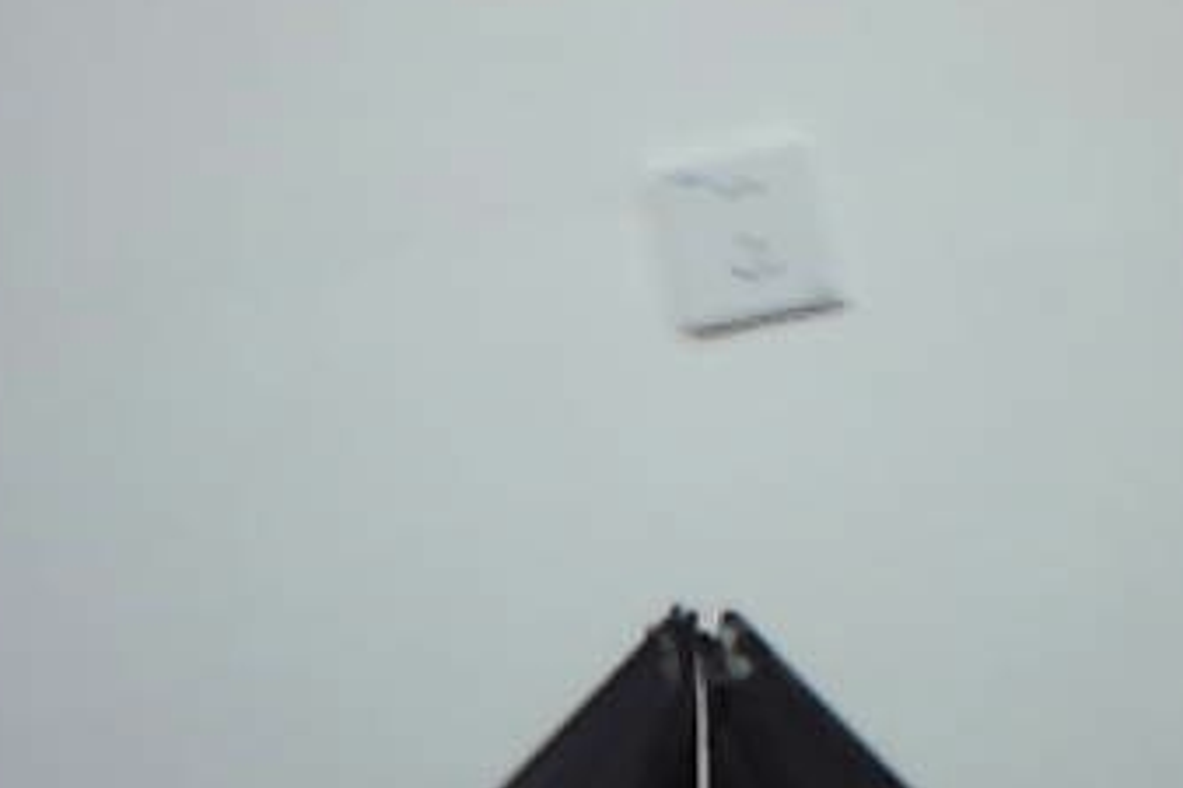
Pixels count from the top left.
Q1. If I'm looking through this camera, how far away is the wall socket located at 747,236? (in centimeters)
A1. 81.1

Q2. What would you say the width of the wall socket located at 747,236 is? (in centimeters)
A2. 9.0

